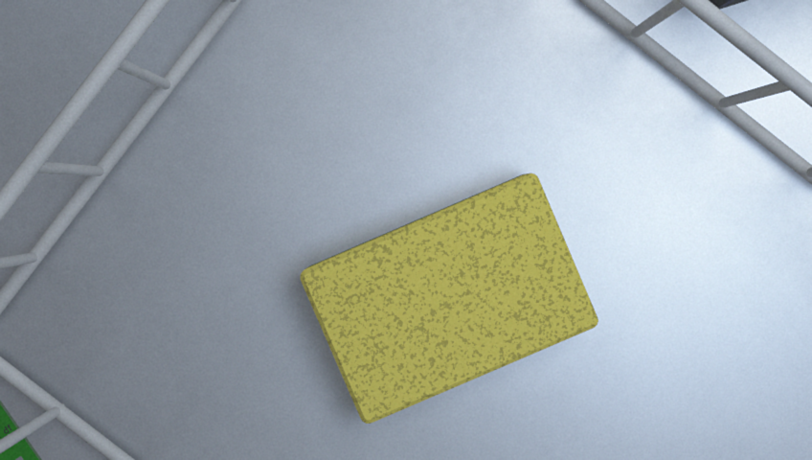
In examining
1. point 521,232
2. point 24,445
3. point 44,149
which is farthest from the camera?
point 24,445

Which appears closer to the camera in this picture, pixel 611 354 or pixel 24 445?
pixel 611 354

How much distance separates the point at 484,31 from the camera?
0.468 m

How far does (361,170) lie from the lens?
0.470 m

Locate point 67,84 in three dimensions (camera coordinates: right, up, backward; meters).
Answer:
(-0.153, 0.066, -0.468)

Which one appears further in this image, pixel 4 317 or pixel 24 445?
pixel 24 445

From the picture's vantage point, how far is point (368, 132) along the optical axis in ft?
1.539

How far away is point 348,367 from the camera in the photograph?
17.64 inches

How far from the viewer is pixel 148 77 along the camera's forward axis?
422 mm

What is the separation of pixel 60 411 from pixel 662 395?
0.273m

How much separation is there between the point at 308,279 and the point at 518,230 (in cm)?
9.3

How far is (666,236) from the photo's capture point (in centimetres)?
47.1

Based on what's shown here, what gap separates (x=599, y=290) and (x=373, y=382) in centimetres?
11.2

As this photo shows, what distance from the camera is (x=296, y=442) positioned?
474 millimetres

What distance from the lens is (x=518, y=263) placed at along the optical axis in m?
0.447

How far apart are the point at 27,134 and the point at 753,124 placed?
32.7 centimetres

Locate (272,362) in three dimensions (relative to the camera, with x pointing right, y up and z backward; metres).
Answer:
(-0.061, -0.061, -0.473)

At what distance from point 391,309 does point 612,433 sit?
4.73 inches

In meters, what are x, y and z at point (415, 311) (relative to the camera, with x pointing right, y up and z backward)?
(0.004, -0.035, -0.447)

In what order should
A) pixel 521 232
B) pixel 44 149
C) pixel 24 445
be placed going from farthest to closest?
pixel 24 445, pixel 521 232, pixel 44 149

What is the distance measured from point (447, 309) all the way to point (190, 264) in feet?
0.394

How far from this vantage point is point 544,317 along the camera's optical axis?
0.448 metres

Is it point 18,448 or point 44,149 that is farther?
point 18,448
